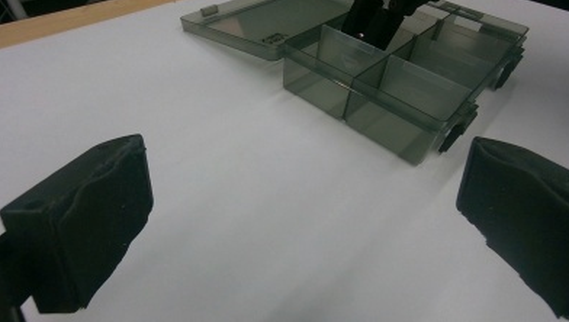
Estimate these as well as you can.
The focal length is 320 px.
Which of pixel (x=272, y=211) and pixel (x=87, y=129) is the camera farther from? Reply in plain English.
The farther one is pixel (x=87, y=129).
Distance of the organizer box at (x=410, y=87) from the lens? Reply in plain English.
That's 9.3 in.
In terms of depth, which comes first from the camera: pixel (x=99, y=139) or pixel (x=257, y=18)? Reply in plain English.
Pretty sure it's pixel (x=99, y=139).
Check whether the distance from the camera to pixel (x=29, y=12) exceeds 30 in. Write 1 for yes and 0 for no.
1
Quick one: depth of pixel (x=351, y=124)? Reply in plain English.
Estimated at 9.2 in.
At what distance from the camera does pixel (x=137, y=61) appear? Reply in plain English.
About 10.9 in.
